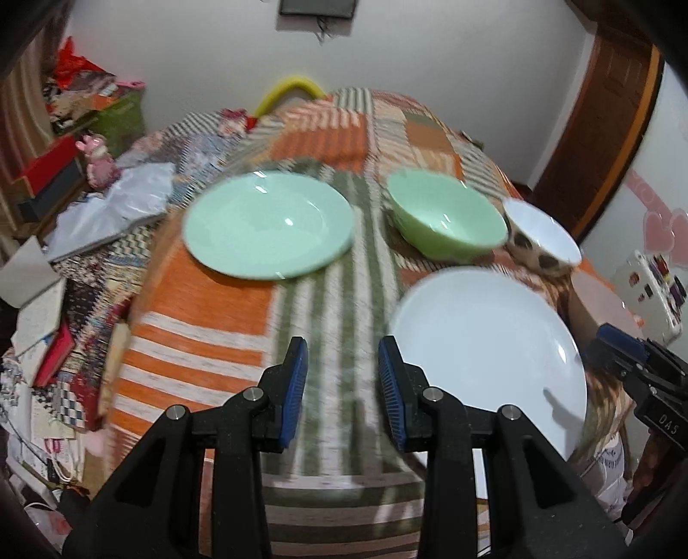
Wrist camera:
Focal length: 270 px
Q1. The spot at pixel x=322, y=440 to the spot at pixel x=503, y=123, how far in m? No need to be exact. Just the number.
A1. 2.23

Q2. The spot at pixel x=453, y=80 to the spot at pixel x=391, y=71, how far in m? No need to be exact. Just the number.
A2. 0.43

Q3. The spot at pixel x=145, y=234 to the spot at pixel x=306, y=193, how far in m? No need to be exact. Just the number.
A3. 0.40

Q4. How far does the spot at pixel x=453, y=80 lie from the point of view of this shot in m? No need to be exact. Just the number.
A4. 1.24

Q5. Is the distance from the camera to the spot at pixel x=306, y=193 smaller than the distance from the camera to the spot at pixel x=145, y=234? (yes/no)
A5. Yes

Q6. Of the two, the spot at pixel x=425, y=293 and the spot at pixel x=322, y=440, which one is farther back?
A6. spot at pixel x=425, y=293

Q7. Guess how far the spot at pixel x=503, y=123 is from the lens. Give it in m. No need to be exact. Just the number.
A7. 1.49

